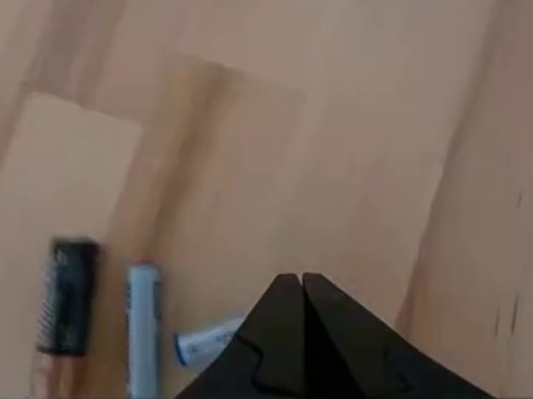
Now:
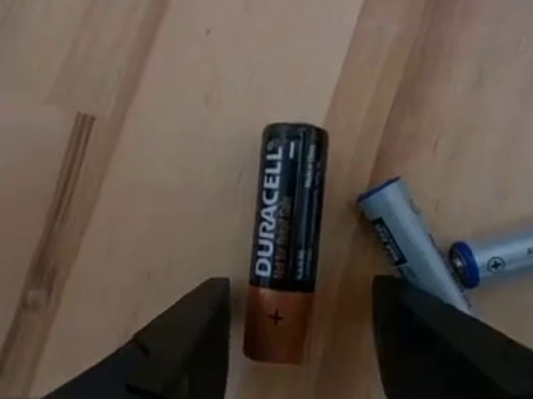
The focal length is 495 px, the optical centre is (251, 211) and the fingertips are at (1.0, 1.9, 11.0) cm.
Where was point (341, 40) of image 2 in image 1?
[120, 174]
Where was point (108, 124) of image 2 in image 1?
out of view
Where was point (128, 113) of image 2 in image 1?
out of view
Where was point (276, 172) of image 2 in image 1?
[53, 275]
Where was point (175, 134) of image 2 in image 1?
[6, 242]
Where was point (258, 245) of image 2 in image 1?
[41, 324]
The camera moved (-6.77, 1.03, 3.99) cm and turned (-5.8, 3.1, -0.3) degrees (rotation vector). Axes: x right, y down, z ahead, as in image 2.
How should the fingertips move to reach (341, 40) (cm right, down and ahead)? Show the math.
Match in image 1: (120, 174)
Lens distortion: small
Corrected for the turn = (120, 174) rotated by (5.8, -3.1, 0.3) degrees = (89, 121)
Shift in x = 89 - 341 = -252 px
Pixels from centre = 89 - 251 = -162 px
Depth = (focal length * move right - pixels from centre * move ahead) / shift = (495 * (-6.77) - (-162) * 3.99) / (-252) = (-3351.15 - (-646.38)) / (-252) = -2704.77 / (-252) = 10.7 cm
Right of the camera = (x - centre x) * depth / focal length = (341 - 251) * 10.7 / 495 = 1.9 cm
Down from the camera = (y - centre y) * depth / focal length = (40 - 211) * 10.7 / 495 = -3.7 cm
From the fingertips = (right, down, depth) - fingertips = (1.9, -3.7, 10.7) - (1.0, 1.9, 11.0) = (0.9, -5.6, -0.3) cm
Is that point where the fingertips would close? no
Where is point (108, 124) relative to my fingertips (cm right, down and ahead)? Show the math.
Match in image 1: out of view, so can't triangulate
Depth: about 10.9 cm
Right of the camera = (x - centre x) * depth / focal length = (108 - 251) * 10.9 / 495 = -3.1 cm
Down from the camera = (y - centre y) * depth / focal length = (124 - 211) * 10.9 / 495 = -1.9 cm
From the fingertips = (right, down, depth) - fingertips = (-3.1, -1.9, 10.9) - (1.0, 1.9, 11.0) = (-4.1, -3.8, -0.1) cm
Is that point where the fingertips would close? no
